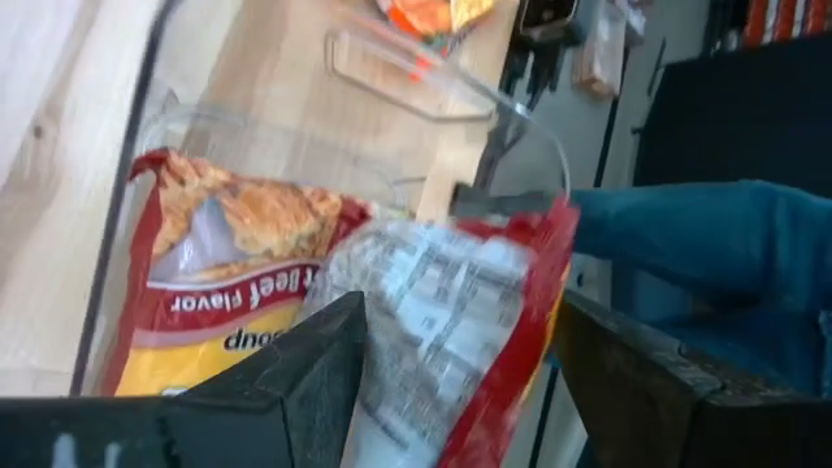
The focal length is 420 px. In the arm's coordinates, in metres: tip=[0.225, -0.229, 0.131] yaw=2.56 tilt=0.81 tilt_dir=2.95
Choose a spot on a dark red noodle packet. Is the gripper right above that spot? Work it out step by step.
Dark red noodle packet: at (442, 293)
Going straight down, the gripper lands at: (299, 274)
Offset right in the image ≈ -0.012 m, ignoring height (the point only appears right of the landing spot because of the viewpoint)
Offset up in the image ≈ 0.007 m, ignoring height (the point only appears below the landing spot because of the viewpoint)
Image right, in the arm's axes = (cos(yaw), sin(yaw)) = (cos(2.56), sin(2.56)) = (-0.836, 0.549)
Image up, in the arm's axes = (-sin(yaw), cos(yaw)) = (-0.549, -0.836)
Move = offset right * image right + offset up * image up = -0.012 * (-0.836, 0.549) + 0.007 * (-0.549, -0.836) = (0.006, -0.012) m
New position = tip + move = (0.225, -0.229) + (0.006, -0.012) = (0.231, -0.241) m
Distance to move = sqrt(0.006^2 + (-0.012)^2) = 0.013 m
Lined up (within 0.02 m)? 0.013 < 0.02, so yes
